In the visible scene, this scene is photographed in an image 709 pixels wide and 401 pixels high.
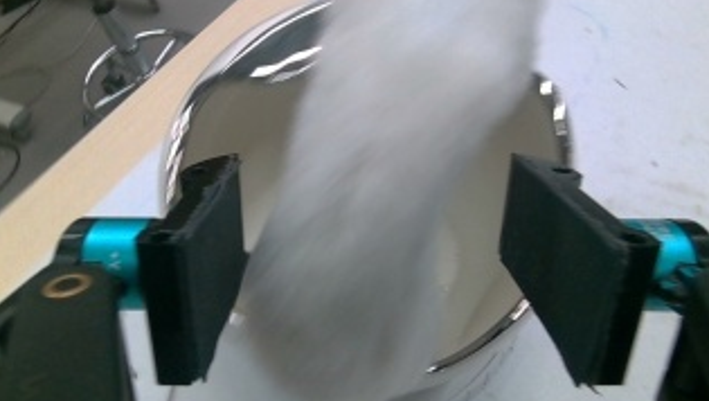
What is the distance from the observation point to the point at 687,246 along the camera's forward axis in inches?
3.26

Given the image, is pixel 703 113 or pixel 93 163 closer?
pixel 703 113

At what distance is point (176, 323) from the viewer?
7.7cm

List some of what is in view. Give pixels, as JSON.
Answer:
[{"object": "blurred white cloth", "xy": [392, 197]}]

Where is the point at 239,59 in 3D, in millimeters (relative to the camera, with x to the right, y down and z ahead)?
(-34, -42, 142)

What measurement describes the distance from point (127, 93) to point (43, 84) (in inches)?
16.61

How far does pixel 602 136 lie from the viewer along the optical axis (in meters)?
0.259

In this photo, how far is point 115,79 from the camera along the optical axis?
1.191 m

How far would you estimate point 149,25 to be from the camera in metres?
1.486

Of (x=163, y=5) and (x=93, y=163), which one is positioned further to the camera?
(x=163, y=5)

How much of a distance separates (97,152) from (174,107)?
0.189ft

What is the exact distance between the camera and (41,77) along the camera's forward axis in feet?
4.616

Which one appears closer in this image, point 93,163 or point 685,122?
point 685,122

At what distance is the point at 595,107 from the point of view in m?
0.271

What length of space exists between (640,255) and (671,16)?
0.301 metres

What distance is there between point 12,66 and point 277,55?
1.725m

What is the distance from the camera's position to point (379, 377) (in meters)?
0.127

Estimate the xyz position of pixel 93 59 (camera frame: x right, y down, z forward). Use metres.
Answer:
(-0.789, -0.425, 1.422)
